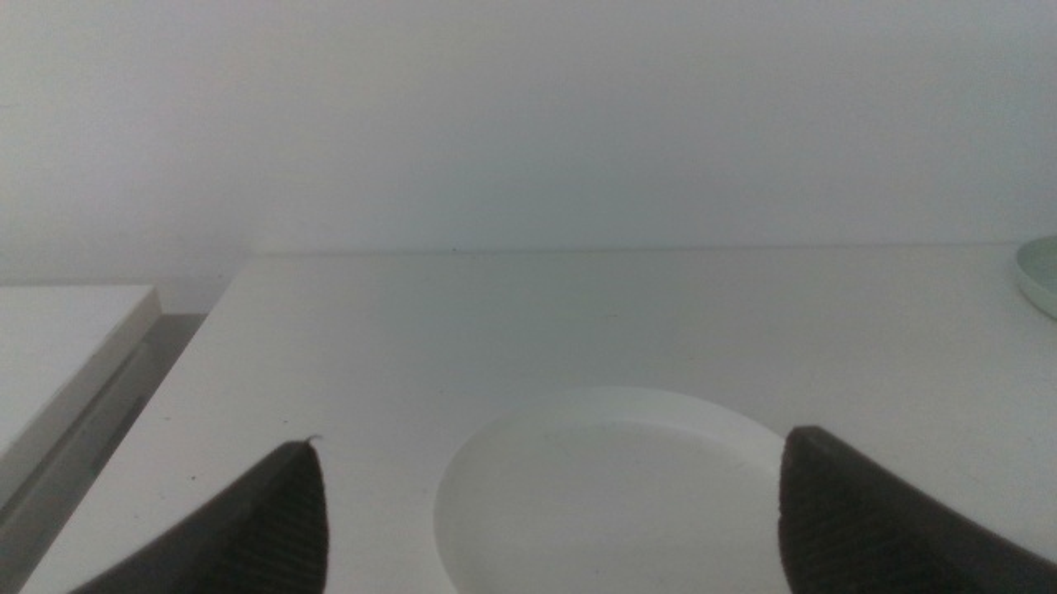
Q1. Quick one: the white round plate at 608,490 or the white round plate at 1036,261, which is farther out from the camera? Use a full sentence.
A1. Between the white round plate at 1036,261 and the white round plate at 608,490, the one lying at greater depth is the white round plate at 1036,261.

